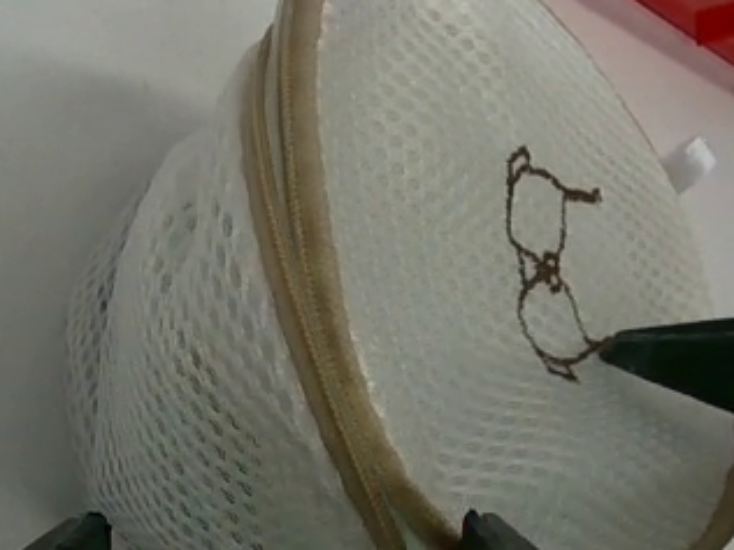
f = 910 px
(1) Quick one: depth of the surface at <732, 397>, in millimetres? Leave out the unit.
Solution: 205
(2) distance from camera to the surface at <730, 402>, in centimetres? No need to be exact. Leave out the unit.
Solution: 21
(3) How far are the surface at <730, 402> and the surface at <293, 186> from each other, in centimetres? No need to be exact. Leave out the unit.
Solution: 12
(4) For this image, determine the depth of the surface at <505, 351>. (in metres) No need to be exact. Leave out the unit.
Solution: 0.19
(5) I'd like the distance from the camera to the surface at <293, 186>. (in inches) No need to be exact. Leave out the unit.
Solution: 6
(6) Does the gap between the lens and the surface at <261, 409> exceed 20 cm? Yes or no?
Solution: no
